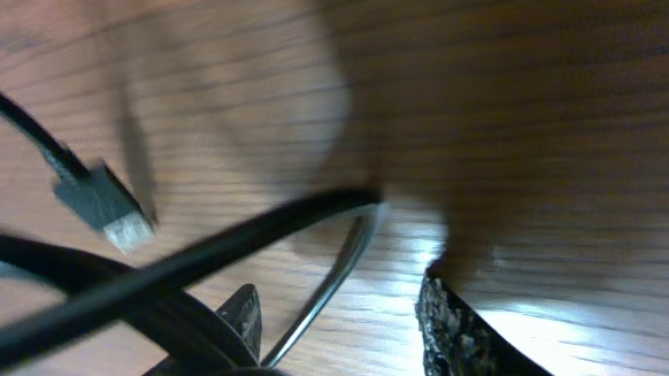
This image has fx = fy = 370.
Estimate how far from the lens the small plug at pixel (106, 205) is. (Unit: millimeters) Reply in plain English.
Answer: Around 124 millimetres.
So how far away from us is pixel (289, 75) in this picture, in millimeters? Reply in plain English.
Answer: Depth: 85 millimetres.
how far away is pixel (205, 85) from the camera in this shot
(Unit: millimeters) Reply in plain English.
Answer: 96 millimetres from the camera.
Which is further off, pixel (131, 81) or pixel (633, 259)? Reply in plain English.
Answer: I think pixel (131, 81).
Pixel (377, 5) — depth, in millimeters? Reply in plain English.
Answer: Its depth is about 72 millimetres.
